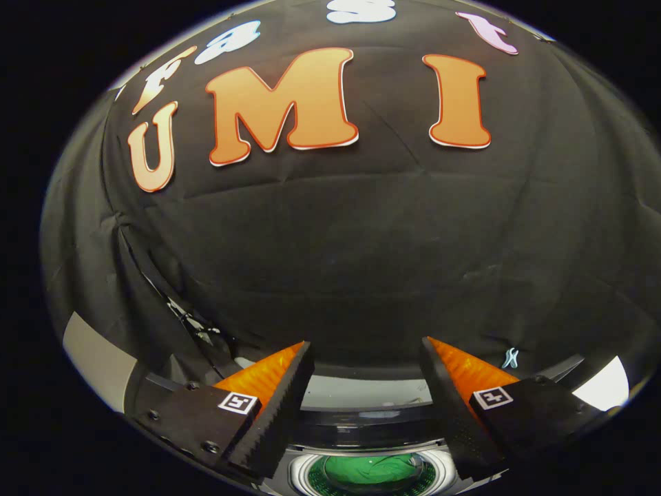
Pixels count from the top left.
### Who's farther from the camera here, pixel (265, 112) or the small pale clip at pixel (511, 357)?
The small pale clip at pixel (511, 357).

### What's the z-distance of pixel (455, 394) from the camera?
Approx. 2.6in.

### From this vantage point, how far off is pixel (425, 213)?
Approx. 20.9in.

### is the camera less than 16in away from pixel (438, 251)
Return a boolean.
False

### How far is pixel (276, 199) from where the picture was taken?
Approx. 22.3in.

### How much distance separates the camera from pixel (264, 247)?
Approx. 25.5in.

